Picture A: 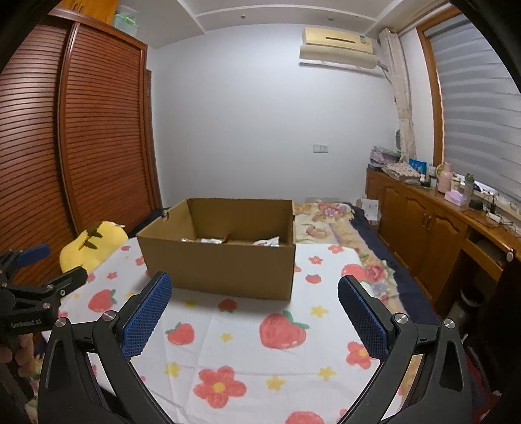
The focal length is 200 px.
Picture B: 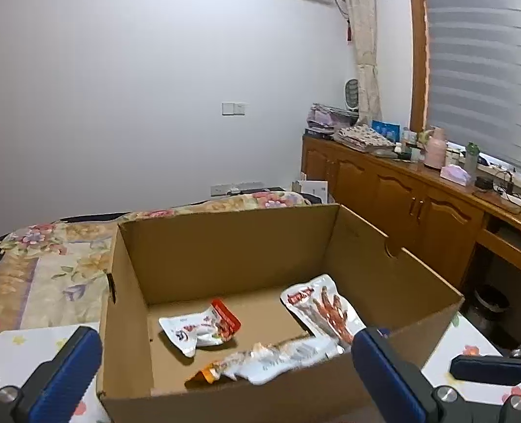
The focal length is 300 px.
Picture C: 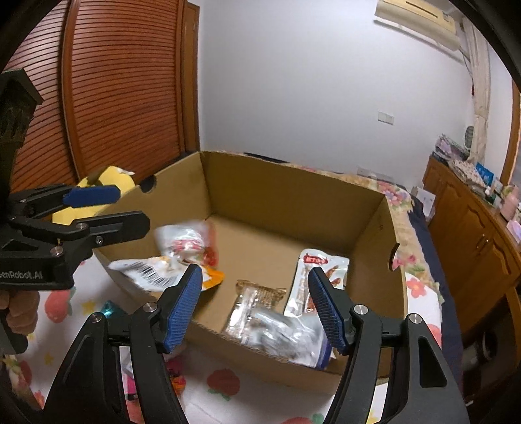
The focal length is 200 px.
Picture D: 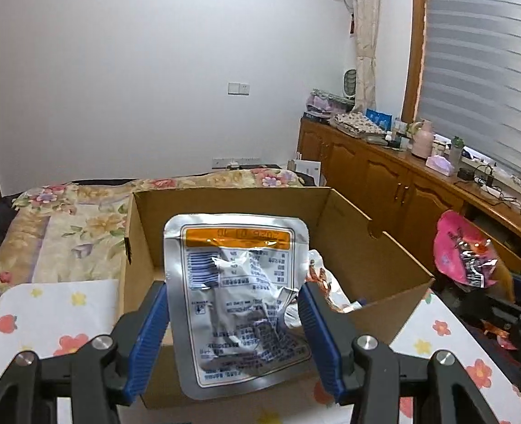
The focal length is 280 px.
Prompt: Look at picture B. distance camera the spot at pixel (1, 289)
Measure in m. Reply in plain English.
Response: Looks like 0.60 m.

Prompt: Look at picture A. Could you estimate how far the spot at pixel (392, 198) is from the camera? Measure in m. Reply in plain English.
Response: Estimated at 1.54 m.

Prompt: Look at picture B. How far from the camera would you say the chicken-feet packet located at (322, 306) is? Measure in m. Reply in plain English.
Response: I'd say 0.37 m.

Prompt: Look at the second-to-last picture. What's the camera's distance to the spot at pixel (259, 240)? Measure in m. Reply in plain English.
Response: 0.33 m from the camera.

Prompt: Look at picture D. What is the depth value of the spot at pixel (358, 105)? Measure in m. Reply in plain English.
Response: The depth is 1.98 m.

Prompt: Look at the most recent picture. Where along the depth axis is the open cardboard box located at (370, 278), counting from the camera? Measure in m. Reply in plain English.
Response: It's roughly 0.35 m from the lens.

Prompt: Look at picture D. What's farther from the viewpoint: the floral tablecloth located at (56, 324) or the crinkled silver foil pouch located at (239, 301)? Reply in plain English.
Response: The floral tablecloth, I'd say.

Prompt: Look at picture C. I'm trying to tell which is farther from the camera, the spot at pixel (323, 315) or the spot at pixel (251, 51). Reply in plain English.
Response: It would be the spot at pixel (251, 51).

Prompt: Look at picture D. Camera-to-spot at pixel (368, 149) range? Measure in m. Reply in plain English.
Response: Around 1.67 m.

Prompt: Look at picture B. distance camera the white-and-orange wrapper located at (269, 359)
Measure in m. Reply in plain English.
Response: 0.17 m or so.

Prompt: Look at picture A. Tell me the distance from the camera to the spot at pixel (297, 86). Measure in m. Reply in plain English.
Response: Roughly 1.80 m from the viewpoint.

